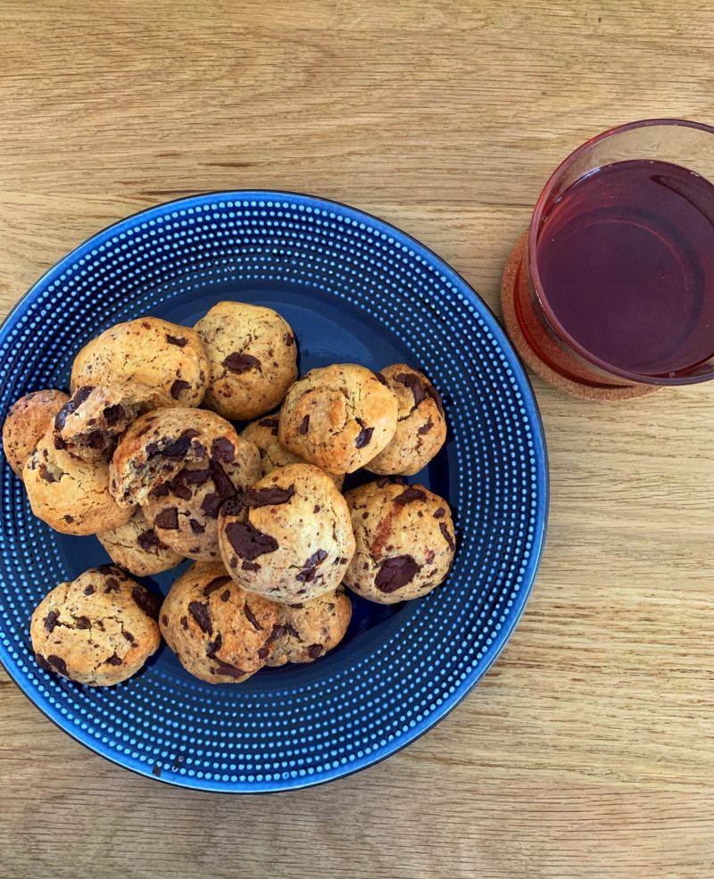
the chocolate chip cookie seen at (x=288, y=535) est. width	1.9 inches
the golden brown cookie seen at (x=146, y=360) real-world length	2.0 inches
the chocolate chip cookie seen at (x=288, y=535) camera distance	13.1 inches
